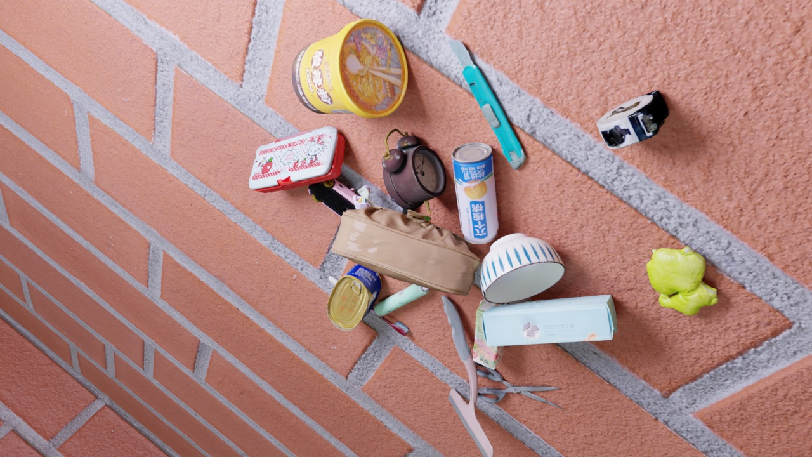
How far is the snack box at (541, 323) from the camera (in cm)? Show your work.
Opposite edges: (483, 326), (616, 316)
Real span ≈ 18.5 cm
Apparent span = √((616 − 483)² + (326 − 316)²) = 133 px
Focal length ≈ 580 px
Distance = focal length × real span ÷ apparent span = 580 × 18.5 ÷ 133 = 80.7 cm
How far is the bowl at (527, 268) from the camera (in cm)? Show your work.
Opposite edges: (478, 270), (565, 270)
Real span ≈ 12.0 cm
Apparent span = 565 − 478 = 87 px
Distance = focal length × real span ÷ apparent span = 580 × 12.0 ÷ 87 = 80.0 cm
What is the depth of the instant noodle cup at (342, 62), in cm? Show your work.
Opposite edges: (292, 68), (407, 68)
Real span ≈ 15.0 cm
Apparent span = 407 − 292 = 115 px
Distance = focal length × real span ÷ apparent span = 580 × 15.0 ÷ 115 = 75.7 cm
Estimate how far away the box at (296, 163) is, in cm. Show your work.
Opposite edges: (250, 174), (344, 148)
Real span ≈ 15.7 cm
Apparent span = √((344 − 250)² + (174 − 148)²) = 98 px
Distance = focal length × real span ÷ apparent span = 580 × 15.7 ÷ 98 = 92.9 cm
